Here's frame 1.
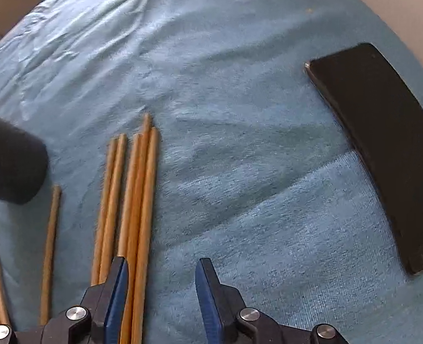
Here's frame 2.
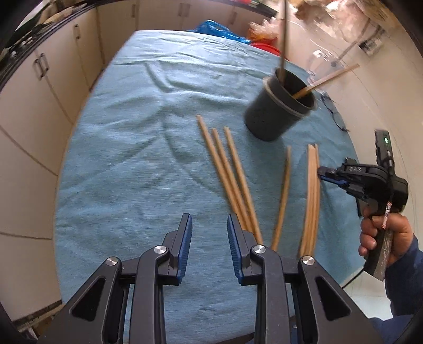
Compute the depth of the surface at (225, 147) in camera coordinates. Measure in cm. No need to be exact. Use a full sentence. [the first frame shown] Along the camera's viewing axis, the surface at (225, 147) is 18 centimeters out.
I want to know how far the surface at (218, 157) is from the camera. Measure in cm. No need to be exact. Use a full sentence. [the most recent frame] The surface at (218, 157) lies at roughly 22 centimeters from the camera.
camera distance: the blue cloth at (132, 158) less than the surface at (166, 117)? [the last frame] Yes.
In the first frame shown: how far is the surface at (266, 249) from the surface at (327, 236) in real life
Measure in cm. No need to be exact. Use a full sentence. As the crow flies, the surface at (327, 236) to the surface at (266, 249) is 4 centimeters.
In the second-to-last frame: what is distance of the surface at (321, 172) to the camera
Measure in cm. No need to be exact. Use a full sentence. The z-distance from the camera to the surface at (321, 172) is 16 centimeters.
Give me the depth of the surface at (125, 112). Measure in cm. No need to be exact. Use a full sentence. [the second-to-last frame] The distance between the camera and the surface at (125, 112) comes out to 20 centimeters.
